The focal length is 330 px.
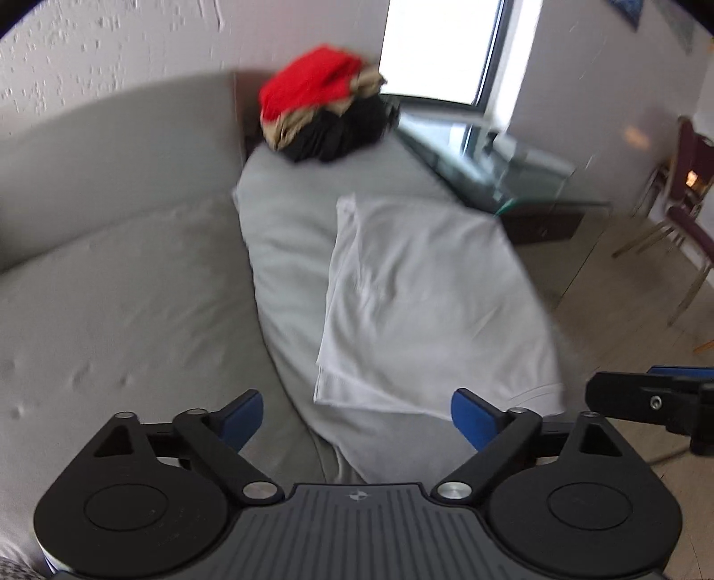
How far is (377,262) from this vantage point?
1.101 ft

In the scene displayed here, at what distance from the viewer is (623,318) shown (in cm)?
92.6

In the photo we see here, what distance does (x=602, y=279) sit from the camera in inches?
41.34

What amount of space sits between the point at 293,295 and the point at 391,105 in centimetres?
42.1

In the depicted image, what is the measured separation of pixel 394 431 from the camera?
10.79 inches

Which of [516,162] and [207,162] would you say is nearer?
[207,162]

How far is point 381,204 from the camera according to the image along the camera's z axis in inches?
15.15

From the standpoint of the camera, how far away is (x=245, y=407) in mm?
115

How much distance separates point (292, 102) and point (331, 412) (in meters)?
0.479

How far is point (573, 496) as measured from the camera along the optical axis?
0.161 ft

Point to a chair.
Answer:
(682, 222)

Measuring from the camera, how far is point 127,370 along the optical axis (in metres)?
0.296

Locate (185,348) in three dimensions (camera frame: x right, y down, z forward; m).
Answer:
(-0.195, 0.042, 0.329)

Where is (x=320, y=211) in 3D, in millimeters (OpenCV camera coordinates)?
(-54, -131, 421)

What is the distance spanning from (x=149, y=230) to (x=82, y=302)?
0.173m

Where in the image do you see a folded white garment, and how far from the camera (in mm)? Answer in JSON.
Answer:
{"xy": [428, 304], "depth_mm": 306}

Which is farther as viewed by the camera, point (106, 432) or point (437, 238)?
point (437, 238)

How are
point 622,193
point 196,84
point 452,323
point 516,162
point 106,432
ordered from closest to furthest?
point 106,432, point 452,323, point 196,84, point 516,162, point 622,193

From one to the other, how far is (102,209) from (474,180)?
72.6 cm

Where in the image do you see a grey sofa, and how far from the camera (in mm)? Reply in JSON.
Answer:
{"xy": [111, 285], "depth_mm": 382}
